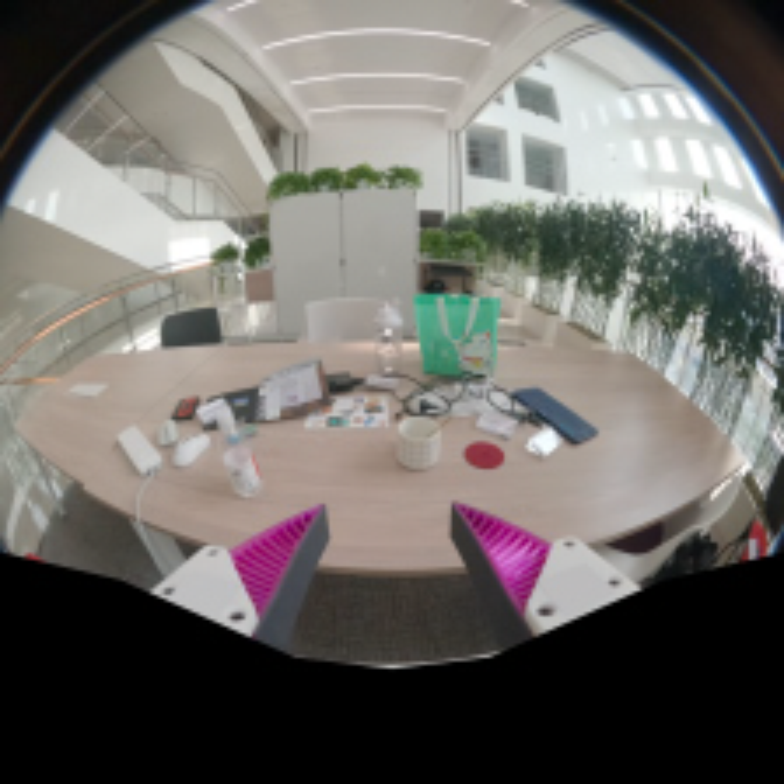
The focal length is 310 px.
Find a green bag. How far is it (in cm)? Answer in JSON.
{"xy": [456, 337], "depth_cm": 91.2}
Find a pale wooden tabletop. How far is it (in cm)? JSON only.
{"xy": [351, 491], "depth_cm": 54.5}
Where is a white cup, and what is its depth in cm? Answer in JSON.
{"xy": [421, 442], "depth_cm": 57.7}
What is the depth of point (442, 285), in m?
3.359
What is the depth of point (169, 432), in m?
0.625
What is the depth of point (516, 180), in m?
5.881
